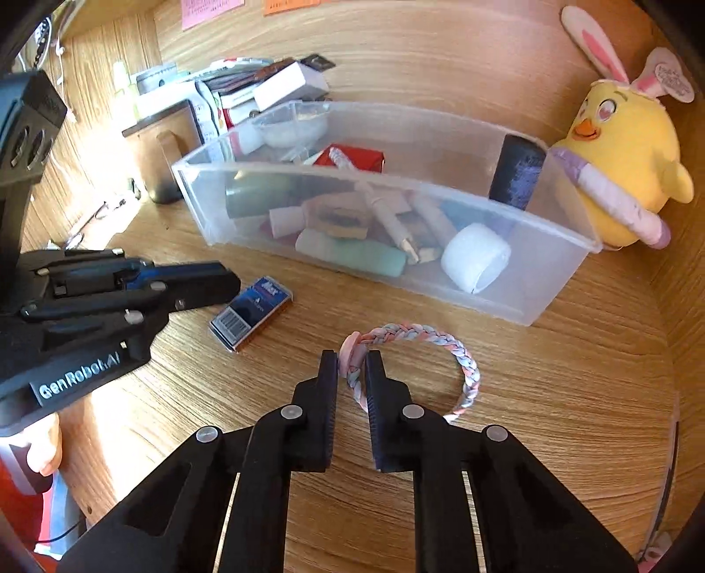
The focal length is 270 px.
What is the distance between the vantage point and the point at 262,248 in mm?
194

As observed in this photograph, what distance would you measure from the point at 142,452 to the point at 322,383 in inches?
4.88

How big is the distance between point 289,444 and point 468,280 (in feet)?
0.388

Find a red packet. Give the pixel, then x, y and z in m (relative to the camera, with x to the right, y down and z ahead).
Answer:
[357, 159], at (0.009, -0.121, 0.227)

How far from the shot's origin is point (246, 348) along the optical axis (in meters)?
0.147

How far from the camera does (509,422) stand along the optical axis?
10.9 centimetres

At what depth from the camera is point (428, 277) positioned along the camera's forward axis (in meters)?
0.150

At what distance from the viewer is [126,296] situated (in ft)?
0.265

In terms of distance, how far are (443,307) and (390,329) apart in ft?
0.151

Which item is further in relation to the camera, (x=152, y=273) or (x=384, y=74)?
(x=384, y=74)

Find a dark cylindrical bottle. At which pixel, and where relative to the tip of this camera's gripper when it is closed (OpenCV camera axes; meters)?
[518, 176], offset (0.092, -0.099, -0.012)

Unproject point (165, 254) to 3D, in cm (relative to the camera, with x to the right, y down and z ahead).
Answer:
(-16.6, -3.4, 20.9)

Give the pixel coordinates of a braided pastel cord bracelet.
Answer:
(463, 366)

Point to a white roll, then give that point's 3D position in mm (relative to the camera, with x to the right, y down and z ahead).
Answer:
(476, 258), at (64, -17, 123)

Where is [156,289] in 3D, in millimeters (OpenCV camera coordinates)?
(-83, -1, 97)

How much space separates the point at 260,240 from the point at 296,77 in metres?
0.217

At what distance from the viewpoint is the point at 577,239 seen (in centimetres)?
8.5

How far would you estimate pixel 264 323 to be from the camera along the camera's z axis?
152 millimetres

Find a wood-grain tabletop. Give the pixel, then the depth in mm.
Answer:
(551, 397), 112 mm

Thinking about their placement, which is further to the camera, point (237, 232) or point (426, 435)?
point (237, 232)

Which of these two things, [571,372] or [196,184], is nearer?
[571,372]

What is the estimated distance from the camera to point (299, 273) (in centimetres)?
18.2
